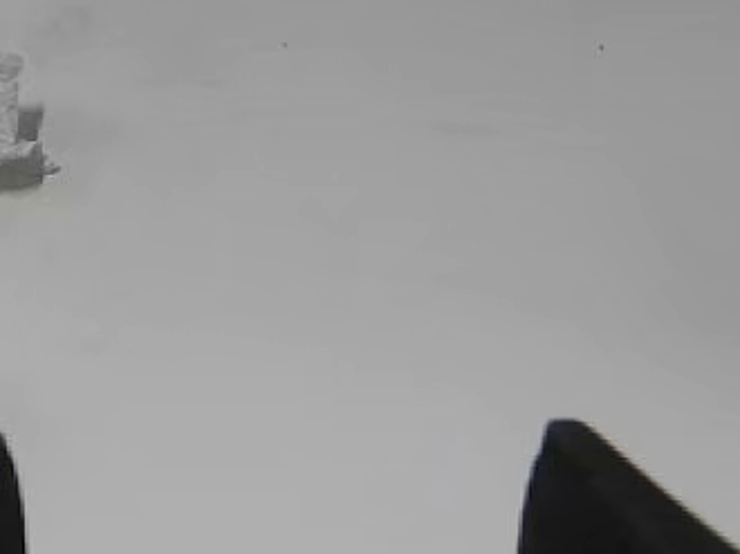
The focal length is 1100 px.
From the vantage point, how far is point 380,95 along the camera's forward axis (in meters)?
0.48

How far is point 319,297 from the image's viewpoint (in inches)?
16.02

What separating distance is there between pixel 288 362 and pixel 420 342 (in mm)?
50

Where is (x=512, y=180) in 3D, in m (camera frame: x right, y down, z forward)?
(0.058, -0.040, 0.459)

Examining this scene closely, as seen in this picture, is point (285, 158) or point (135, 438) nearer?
point (135, 438)

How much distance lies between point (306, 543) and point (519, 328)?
0.391ft

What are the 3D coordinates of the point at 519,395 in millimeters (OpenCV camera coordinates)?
(52, 42, 392)

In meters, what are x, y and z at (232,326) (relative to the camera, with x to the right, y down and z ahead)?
(-0.050, 0.018, 0.393)

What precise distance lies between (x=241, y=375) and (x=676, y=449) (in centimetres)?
15.2

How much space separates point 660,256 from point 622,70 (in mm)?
111

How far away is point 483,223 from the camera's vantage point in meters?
0.44

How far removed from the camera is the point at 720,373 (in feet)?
1.35

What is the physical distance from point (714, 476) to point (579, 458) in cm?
29.3

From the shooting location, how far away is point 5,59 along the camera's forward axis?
43.3 centimetres

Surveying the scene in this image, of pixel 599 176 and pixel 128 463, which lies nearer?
pixel 128 463

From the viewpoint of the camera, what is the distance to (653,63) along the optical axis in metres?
0.52

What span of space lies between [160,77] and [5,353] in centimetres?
15.3

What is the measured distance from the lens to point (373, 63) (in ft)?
1.62

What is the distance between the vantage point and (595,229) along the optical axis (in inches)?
17.66

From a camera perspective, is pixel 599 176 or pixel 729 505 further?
pixel 599 176

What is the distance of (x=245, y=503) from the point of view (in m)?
0.35
